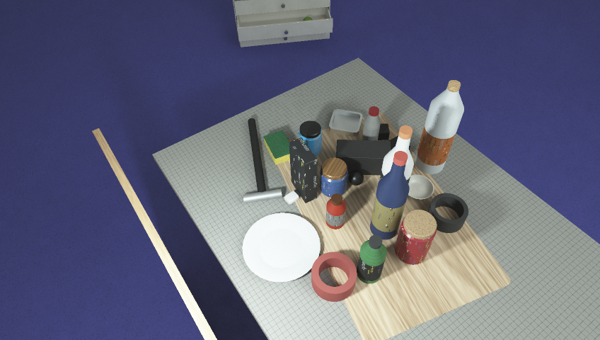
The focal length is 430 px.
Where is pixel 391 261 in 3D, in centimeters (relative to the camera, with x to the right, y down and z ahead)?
(23.9, 23.9, 113.2)

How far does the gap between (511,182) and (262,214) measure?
0.737 metres

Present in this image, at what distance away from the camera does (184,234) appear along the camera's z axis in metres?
2.060

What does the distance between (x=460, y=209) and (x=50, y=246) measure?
1.833 metres

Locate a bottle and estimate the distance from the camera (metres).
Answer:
(371,125), 1.300 metres

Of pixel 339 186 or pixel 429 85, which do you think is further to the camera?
pixel 429 85

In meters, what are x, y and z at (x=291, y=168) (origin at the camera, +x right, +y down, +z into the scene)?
(-0.023, -0.005, 1.241)

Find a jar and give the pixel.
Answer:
(415, 236)

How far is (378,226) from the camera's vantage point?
3.724ft

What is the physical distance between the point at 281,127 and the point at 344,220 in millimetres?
427

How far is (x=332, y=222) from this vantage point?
1.171 meters

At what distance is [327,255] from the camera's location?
109.4 cm

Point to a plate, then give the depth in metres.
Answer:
(281,247), 1.161 metres

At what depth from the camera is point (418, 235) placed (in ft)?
3.339

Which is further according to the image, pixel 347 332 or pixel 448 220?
pixel 448 220

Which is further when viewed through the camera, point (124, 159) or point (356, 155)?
point (124, 159)

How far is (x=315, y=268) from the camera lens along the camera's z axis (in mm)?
1073

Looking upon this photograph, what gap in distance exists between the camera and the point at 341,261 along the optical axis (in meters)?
1.091

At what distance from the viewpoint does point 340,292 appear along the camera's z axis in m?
1.031

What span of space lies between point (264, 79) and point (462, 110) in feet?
5.923
